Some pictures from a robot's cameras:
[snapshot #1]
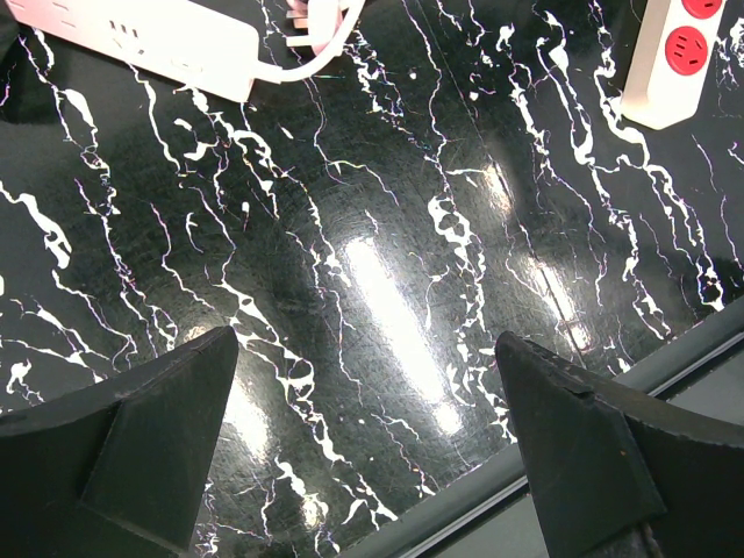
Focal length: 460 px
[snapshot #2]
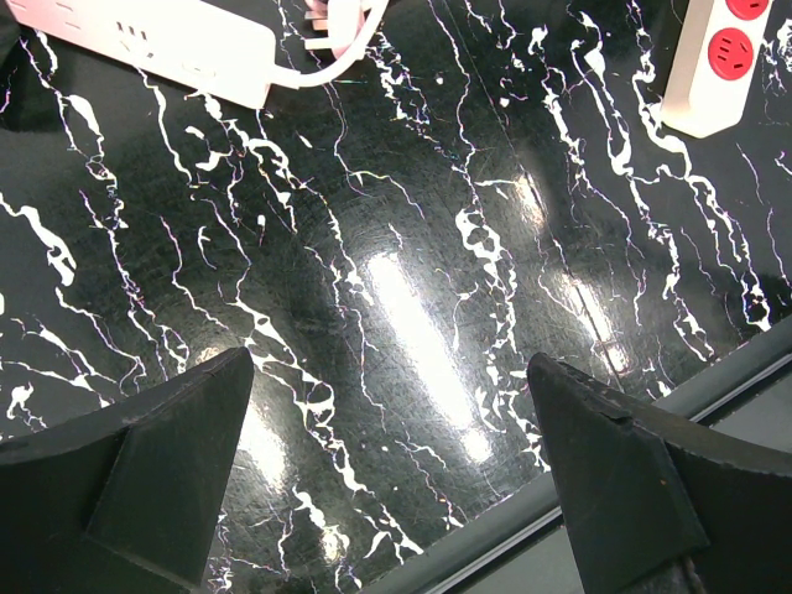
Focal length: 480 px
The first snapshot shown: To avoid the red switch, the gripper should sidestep left.
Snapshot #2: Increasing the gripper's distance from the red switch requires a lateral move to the left.
